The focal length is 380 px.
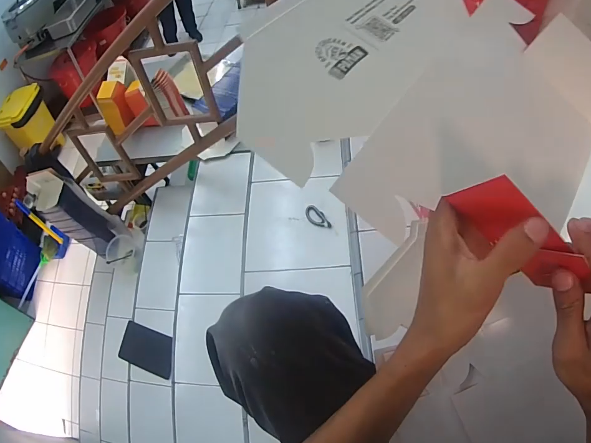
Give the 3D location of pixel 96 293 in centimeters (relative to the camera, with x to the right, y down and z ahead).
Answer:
(-111.1, 41.1, 187.4)

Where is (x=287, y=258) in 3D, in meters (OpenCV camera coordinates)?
(-0.025, 0.101, 1.048)

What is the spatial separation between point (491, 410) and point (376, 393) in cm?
18.6

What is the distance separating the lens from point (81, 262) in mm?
2232

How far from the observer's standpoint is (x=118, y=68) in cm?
147.4

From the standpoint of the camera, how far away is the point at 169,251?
4.837 ft

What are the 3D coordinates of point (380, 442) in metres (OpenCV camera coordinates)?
(0.057, 0.187, 0.278)

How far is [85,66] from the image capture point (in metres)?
2.451

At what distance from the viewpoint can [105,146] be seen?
160.2cm

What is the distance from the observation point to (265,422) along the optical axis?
12.89 inches

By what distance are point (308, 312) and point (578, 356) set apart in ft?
0.706

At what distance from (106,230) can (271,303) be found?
5.467 feet

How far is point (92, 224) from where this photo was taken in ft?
5.567

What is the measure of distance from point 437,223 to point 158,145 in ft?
4.876

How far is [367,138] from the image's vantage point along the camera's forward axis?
0.742 feet

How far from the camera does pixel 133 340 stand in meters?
1.345
